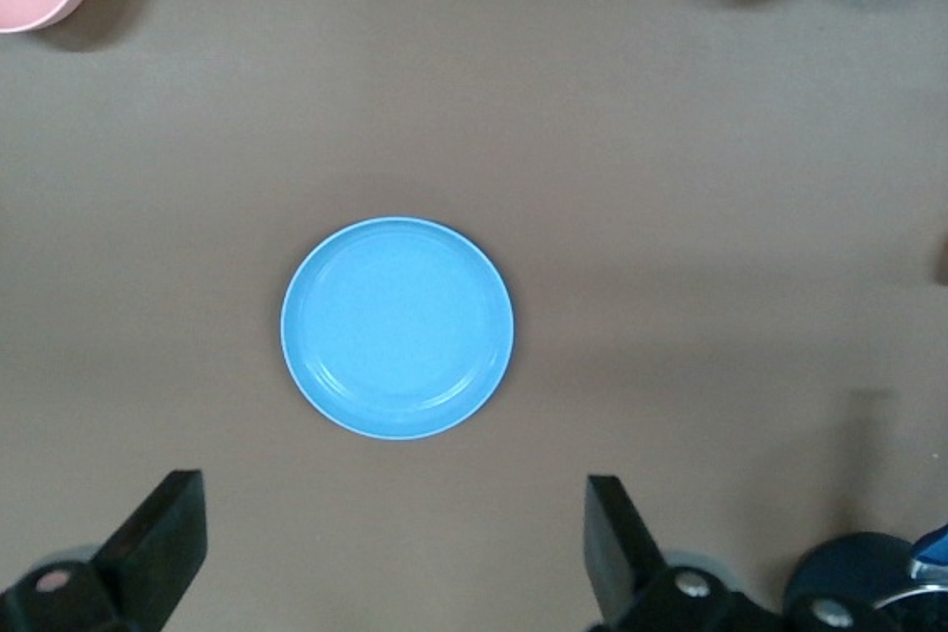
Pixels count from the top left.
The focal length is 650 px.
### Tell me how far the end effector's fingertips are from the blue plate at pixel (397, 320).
40.7 cm.

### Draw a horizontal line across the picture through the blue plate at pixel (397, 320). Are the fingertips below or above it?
Below.

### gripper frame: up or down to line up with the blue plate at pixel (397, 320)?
Down.

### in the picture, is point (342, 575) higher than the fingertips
No.

